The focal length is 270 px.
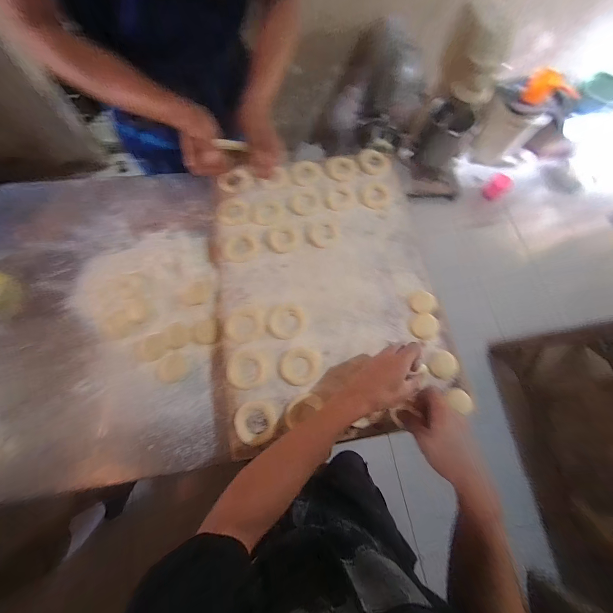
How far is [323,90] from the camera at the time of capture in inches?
59.03

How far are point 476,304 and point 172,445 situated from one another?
1662 millimetres

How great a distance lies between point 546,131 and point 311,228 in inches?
86.40

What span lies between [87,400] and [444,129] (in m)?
1.908

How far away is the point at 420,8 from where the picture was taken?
1.227 metres

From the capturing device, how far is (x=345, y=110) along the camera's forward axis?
4.945ft

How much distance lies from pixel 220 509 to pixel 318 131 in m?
1.908

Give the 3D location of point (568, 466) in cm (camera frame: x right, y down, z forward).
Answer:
(120.0, 73.5, 122.5)

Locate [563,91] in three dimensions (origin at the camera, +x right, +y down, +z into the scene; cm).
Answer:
(162.4, -135.8, 168.6)

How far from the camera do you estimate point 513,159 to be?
1.940 m

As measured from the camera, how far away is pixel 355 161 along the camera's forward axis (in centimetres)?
61.8

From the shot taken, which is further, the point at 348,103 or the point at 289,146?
the point at 289,146

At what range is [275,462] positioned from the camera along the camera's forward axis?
1.125 ft

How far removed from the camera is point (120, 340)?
499mm

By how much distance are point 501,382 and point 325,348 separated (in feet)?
4.397

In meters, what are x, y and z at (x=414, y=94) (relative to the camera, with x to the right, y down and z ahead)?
(0.495, -0.970, 1.223)

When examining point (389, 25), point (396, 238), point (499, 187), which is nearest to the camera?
point (396, 238)

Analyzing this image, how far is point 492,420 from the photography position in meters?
1.715

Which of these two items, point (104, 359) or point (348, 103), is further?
point (348, 103)

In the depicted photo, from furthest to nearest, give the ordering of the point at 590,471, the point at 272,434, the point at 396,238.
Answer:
the point at 590,471, the point at 396,238, the point at 272,434

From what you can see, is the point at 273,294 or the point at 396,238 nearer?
the point at 273,294

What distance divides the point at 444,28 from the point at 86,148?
1972 mm

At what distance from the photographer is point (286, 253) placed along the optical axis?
534 mm
